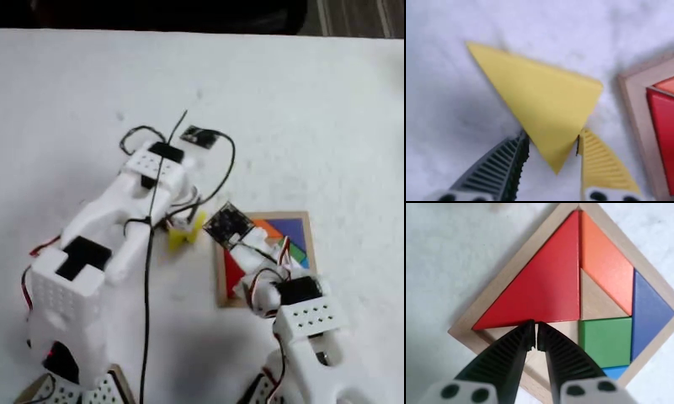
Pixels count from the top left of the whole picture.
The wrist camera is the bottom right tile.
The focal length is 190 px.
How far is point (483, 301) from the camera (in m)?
0.117
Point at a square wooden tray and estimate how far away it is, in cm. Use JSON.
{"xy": [461, 327], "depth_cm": 11.7}
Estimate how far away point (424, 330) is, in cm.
12.1
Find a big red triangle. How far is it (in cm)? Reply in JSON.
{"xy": [544, 291], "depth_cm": 12.0}
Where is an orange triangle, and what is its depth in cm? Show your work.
Location: (603, 265)
Opposite edges: (591, 277), (620, 251)
Apparent size = √((620 - 591)² + (277 - 251)²) = 39 px
Actual size ≈ 2.5 cm
Distance = focal length · actual size / apparent size = 190 · 2.5 / 39 = 12.2 cm
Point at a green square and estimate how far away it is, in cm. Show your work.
Location: (605, 341)
Opposite edges: (604, 319), (607, 367)
Apparent size = √((607 - 604)² + (367 - 319)²) = 48 px
Actual size ≈ 3.5 cm
Distance = focal length · actual size / apparent size = 190 · 3.5 / 48 = 13.9 cm
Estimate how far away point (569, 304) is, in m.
0.124
